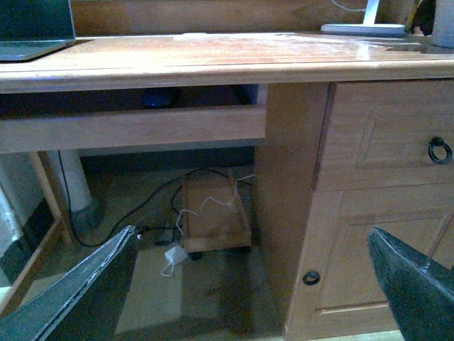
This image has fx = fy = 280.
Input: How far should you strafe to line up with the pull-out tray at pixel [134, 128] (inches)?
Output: For the fingers to line up with the pull-out tray at pixel [134, 128], the hand should shift 5.6 in to the left.
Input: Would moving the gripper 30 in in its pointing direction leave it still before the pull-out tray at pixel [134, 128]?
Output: no
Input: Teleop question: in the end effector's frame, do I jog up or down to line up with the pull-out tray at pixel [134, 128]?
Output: To aim directly at the pull-out tray at pixel [134, 128], the end effector must shift, in its own frame, down.
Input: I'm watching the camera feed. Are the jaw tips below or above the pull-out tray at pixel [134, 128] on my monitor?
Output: The jaw tips appear below the pull-out tray at pixel [134, 128] in the camera image.
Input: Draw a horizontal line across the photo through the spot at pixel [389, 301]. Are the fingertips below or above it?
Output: The fingertips appear above the spot at pixel [389, 301] in the photo.
